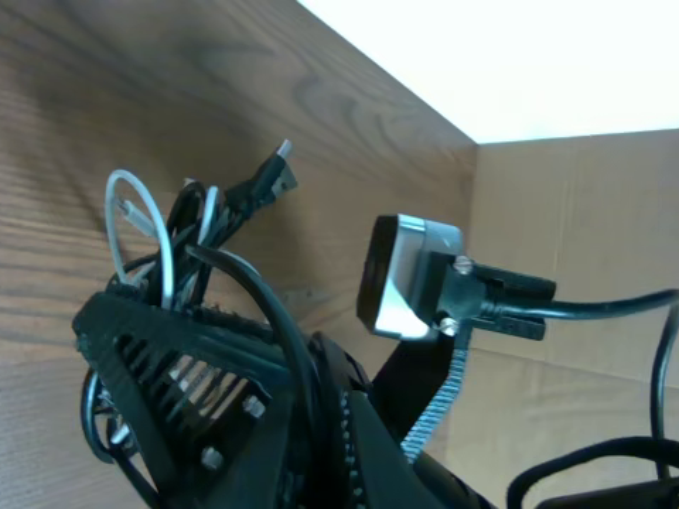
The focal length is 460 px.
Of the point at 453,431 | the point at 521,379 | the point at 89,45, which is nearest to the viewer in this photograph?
the point at 89,45

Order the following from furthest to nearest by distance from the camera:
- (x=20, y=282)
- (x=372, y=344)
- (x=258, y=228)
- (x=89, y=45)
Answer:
(x=372, y=344) → (x=258, y=228) → (x=89, y=45) → (x=20, y=282)

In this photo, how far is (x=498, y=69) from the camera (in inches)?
24.67

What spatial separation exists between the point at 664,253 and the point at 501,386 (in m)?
0.356

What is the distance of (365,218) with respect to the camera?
617mm

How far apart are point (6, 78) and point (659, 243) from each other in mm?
875

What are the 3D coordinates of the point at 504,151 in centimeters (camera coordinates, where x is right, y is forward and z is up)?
(32.1, 91.0, 20.1)

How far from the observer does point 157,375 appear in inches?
5.76

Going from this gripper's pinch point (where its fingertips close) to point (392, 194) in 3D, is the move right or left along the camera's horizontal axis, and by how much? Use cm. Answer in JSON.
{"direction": "right", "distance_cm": 8.1}

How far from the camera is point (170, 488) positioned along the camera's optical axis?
138mm

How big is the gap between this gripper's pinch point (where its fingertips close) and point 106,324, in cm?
9.2

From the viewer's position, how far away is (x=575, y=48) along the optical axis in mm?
559

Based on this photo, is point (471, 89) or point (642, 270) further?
point (642, 270)

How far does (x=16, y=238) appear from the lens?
280mm

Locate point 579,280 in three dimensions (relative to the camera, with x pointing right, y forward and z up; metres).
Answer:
(0.421, 0.822, -0.046)

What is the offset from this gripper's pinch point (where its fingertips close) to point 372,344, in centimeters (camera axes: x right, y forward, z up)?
(5.2, 56.7, -9.5)

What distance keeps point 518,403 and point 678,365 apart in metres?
0.259

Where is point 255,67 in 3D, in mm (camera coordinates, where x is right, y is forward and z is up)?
(-81, 435, 179)

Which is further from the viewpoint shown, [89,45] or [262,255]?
[262,255]

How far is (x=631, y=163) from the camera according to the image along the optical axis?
0.788 m

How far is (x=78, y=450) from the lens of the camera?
322 mm

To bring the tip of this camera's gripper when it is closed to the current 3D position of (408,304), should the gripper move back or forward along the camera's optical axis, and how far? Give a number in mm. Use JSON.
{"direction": "forward", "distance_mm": 49}

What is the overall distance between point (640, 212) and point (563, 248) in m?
0.128

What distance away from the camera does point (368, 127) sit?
0.607 m

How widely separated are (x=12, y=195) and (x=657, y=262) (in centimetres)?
86.6

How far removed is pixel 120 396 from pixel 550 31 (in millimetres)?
577

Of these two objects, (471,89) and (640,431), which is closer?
(471,89)
